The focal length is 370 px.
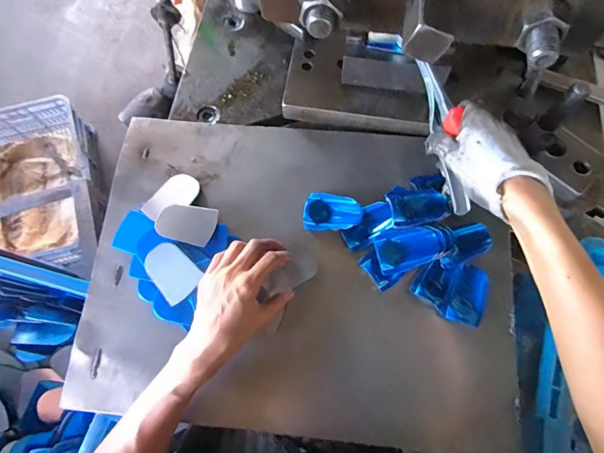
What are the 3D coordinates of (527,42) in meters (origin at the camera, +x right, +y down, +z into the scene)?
(0.151, -0.123, 0.242)

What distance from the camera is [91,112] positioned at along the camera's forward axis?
1668mm

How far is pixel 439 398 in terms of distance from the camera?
484 millimetres

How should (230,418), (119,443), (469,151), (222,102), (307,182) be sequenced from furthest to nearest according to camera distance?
1. (222,102)
2. (307,182)
3. (230,418)
4. (119,443)
5. (469,151)

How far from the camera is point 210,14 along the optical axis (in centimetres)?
54.9

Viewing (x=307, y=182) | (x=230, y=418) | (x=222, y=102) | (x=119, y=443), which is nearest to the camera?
(x=119, y=443)

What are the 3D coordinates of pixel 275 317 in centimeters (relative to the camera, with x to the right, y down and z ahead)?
(-2.9, 10.0, 40.4)

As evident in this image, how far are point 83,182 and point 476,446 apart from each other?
0.738 m

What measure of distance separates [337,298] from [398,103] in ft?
0.803

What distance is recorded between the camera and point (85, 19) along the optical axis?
1810 millimetres

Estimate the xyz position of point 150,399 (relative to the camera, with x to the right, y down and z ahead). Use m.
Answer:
(-0.137, 0.158, 0.340)

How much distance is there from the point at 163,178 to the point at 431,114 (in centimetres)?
32.0

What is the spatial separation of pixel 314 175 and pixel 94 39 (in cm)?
170.8

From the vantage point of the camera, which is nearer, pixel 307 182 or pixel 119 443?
pixel 119 443

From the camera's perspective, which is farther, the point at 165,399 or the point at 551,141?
the point at 551,141

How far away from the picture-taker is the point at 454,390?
0.469 metres

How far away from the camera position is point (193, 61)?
1.694 ft

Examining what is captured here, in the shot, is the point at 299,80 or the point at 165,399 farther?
the point at 299,80

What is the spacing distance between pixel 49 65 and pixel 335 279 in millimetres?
1878

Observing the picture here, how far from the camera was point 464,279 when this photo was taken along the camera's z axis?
1.310 ft

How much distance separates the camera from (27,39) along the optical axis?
1621 millimetres

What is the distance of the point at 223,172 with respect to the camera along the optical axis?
1.497 feet

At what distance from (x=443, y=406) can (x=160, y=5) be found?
75.9 centimetres
